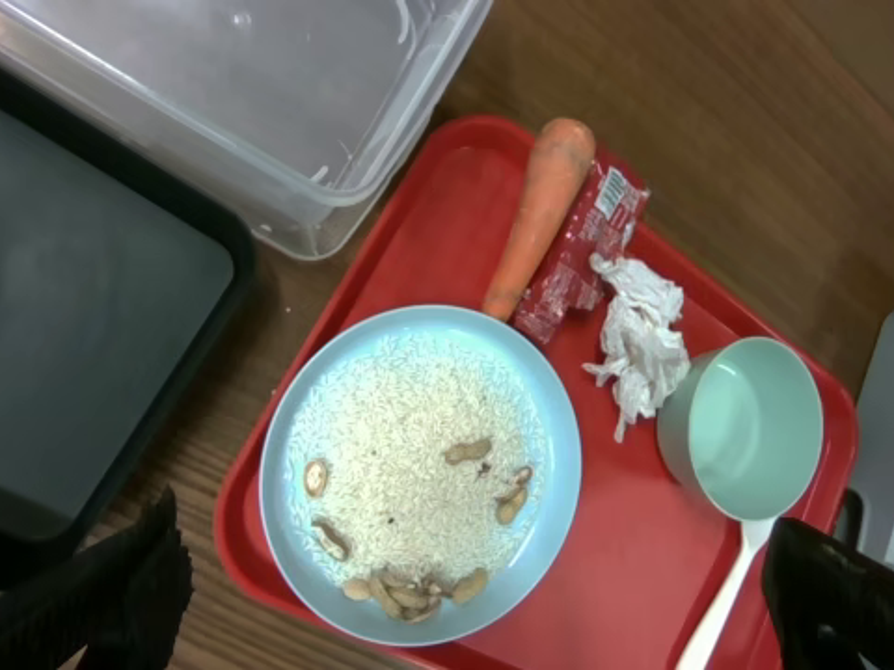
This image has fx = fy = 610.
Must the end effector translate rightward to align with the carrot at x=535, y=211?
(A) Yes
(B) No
A
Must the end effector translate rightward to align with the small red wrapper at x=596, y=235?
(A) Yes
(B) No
A
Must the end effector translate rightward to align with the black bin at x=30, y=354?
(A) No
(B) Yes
A
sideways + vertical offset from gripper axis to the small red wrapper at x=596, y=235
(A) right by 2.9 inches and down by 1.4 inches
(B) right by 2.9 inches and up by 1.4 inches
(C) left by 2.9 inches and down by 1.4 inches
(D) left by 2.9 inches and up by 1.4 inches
A
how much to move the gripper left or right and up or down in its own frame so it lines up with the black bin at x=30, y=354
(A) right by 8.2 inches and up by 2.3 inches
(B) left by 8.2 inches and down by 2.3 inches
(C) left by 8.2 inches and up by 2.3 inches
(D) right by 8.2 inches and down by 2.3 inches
B
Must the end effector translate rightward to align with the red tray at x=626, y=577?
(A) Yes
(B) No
A
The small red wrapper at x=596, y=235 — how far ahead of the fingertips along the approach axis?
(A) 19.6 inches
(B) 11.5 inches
B
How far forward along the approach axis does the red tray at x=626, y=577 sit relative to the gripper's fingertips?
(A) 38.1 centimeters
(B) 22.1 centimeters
B
